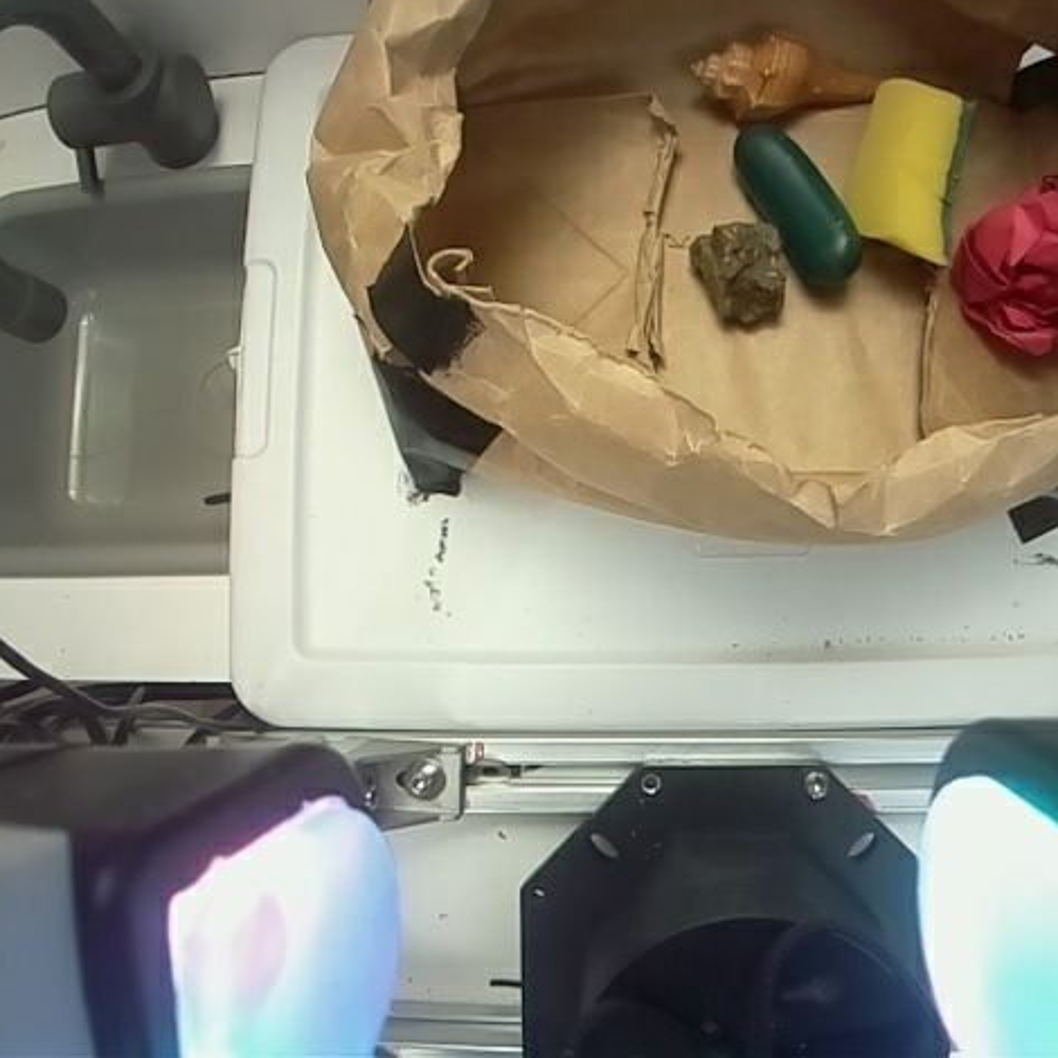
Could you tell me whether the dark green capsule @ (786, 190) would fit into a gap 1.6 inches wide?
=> yes
